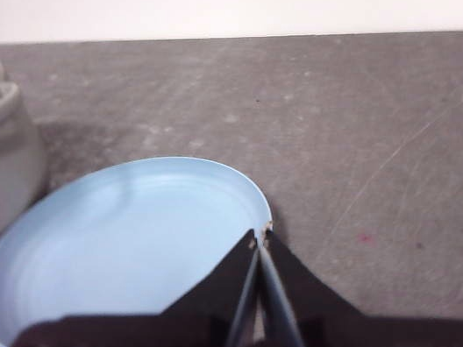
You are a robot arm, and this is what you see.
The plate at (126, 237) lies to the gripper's left.
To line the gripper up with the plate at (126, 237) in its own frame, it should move 105 mm left and 98 mm down.
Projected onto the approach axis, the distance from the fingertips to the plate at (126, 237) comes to 158 mm.
